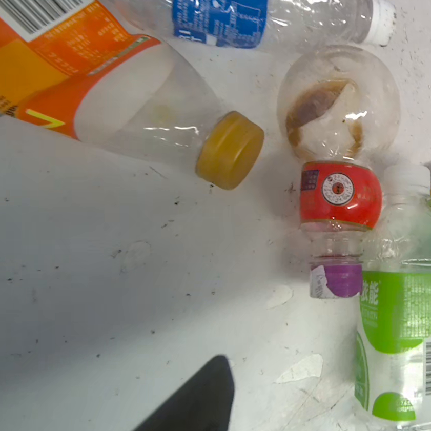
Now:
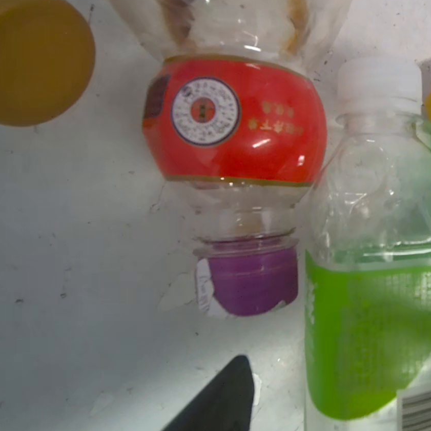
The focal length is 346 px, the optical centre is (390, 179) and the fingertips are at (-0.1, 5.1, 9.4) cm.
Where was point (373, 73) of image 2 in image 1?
[407, 172]
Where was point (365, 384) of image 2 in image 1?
[405, 334]
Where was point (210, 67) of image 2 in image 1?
[340, 168]
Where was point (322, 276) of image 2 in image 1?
[382, 276]
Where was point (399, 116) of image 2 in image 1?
[419, 195]
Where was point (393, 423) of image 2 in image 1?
[421, 356]
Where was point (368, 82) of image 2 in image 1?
[403, 177]
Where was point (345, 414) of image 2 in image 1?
[395, 351]
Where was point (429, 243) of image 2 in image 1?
out of view
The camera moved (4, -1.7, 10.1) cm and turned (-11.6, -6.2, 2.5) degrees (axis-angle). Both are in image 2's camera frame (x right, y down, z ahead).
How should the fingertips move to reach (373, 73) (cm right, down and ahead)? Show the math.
Match in image 1: (407, 172)
Lens distortion: small
With the camera's turn undone = (407, 172) rotated by (11.6, 6.2, -2.5) degrees = (444, 98)
Parallax in x = 444 - 373 = 71 px
Pixels from centre = 444 - 390 = 54 px
Depth = (focal length · move right - pixels from centre · move ahead) / parallax = (346 · 4 - 54 · 10.1) / 71 = (1384 - 545.4) / 71 = 838.6 / 71 = 11.8 cm
Right of the camera ≈ -0.6 cm
Down from the camera ≈ -3.4 cm
From the fingertips = (right, down, depth) - fingertips = (-0.6, -3.4, 11.8) - (-0.1, 5.1, 9.4) = (-0.5, -8.5, 2.4) cm
Would closing now pinch that exact spot? no
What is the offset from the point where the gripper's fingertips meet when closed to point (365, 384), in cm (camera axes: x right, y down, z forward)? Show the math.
Match in image 1: (405, 334)
Lens distortion: small
With the camera's turn undone = (405, 334) rotated by (11.6, 6.2, -2.5) degrees = (446, 256)
Parallax in y = 256 - 384 = -128 px
Pixels from centre = 256 - 179 = 77 px
Depth = (focal length · move down - pixels from centre · move ahead) / parallax = (346 · (-1.7) - 77 · 10.1) / (-128) = (-588.2 - 777.7) / (-128) = -1365.9 / (-128) = 10.7 cm
Right of the camera ≈ -0.8 cm
Down from the camera ≈ 5.9 cm
From the fingertips = (right, down, depth) - fingertips = (-0.8, 5.9, 10.7) - (-0.1, 5.1, 9.4) = (-0.7, 0.8, 1.3) cm
Would closing now pinch that exact spot? maybe
